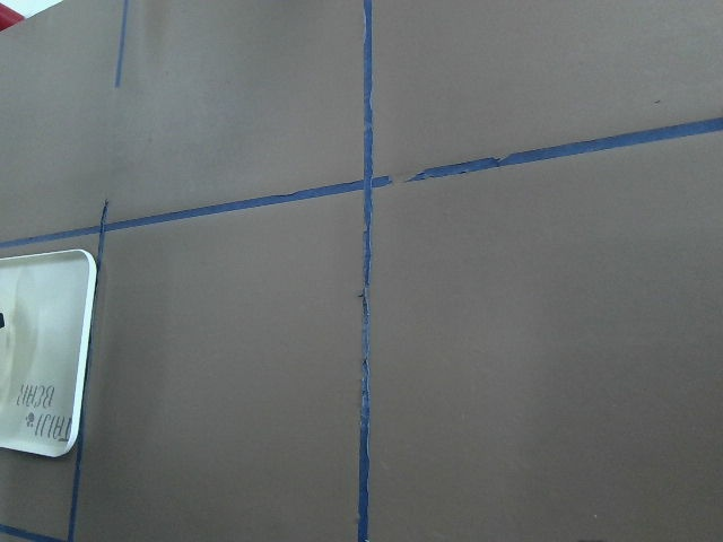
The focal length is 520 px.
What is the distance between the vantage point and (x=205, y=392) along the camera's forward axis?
1.883ft

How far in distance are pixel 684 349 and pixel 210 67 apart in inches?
23.46

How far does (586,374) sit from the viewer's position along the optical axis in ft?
1.316

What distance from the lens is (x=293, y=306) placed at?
53.8 centimetres

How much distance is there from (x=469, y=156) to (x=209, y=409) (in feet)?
1.240

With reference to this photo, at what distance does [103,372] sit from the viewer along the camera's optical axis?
2.150 feet

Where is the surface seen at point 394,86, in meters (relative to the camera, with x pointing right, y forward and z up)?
(0.032, 0.525, 0.184)

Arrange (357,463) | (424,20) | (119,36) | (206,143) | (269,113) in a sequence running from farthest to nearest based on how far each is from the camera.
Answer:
1. (119,36)
2. (206,143)
3. (269,113)
4. (424,20)
5. (357,463)

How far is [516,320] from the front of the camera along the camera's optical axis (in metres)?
0.432

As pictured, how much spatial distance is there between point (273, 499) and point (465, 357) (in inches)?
9.41

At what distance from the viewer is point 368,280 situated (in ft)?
1.648

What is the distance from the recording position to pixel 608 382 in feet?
1.291

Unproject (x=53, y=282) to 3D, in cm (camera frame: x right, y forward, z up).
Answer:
(-43.3, 73.1, -1.9)

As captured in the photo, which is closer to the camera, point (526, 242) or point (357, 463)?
point (526, 242)

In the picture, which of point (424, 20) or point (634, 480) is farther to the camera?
point (424, 20)

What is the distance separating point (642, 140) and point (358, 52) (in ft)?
0.969

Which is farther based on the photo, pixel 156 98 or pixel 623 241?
pixel 156 98

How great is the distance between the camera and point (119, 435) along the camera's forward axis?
24.56 inches

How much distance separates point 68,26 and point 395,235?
69.7cm

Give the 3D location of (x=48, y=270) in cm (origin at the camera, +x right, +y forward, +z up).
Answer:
(-44.8, 74.2, -0.2)

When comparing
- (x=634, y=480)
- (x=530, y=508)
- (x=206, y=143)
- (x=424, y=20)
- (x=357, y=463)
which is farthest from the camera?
(x=206, y=143)

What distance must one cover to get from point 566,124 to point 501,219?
3.75 inches

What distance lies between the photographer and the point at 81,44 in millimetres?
802
